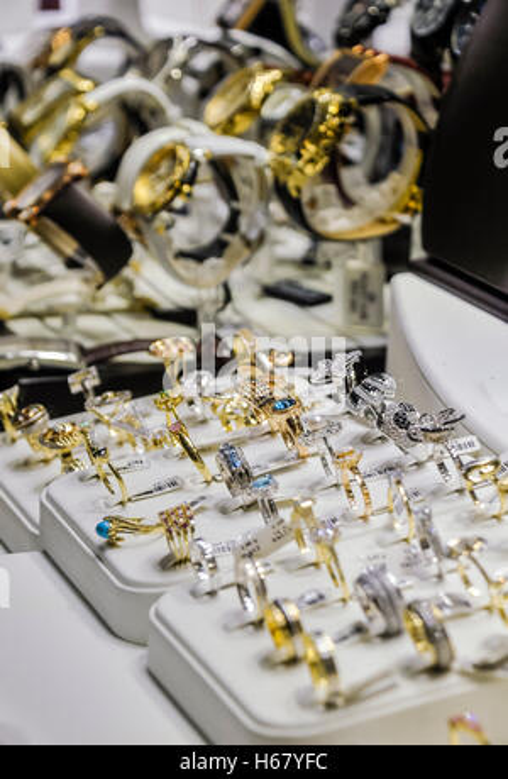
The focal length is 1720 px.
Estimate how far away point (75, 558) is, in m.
0.46
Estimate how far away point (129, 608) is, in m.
0.43
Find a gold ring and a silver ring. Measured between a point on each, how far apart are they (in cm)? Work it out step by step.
Gold ring: pixel (102, 466), depth ≈ 48.4 cm
Silver ring: pixel (381, 602), depth ≈ 40.1 cm
Difference across the image ≈ 7.8 cm
Depth difference = 48.4 − 40.1 = 8.3 cm
Distance = √(difference across the image² + depth difference²) = √(7.8² + 8.3²) = 11.4 cm
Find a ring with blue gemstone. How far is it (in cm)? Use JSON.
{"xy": [124, 529], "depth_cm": 45.2}
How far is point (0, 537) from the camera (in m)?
0.51
